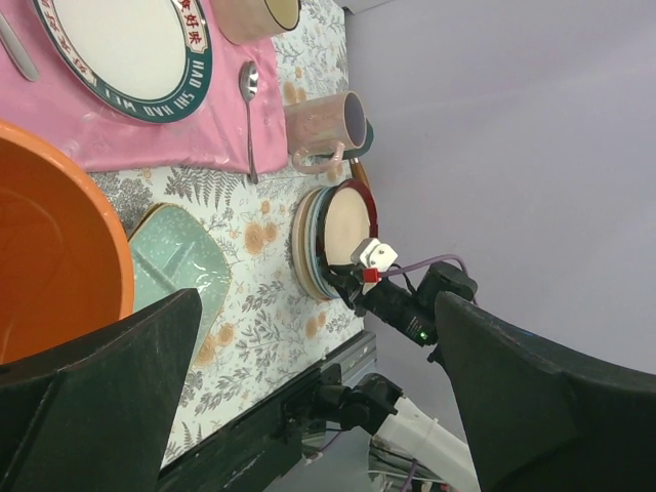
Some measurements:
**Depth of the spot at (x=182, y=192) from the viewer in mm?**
Close to 466 millimetres.

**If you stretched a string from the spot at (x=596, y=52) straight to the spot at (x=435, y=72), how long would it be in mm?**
Around 282 millimetres.

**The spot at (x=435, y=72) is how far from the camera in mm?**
Roughly 836 millimetres.

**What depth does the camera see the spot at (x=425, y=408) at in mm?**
Estimated at 924 millimetres.

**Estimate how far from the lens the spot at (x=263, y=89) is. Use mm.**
The depth is 591 millimetres.

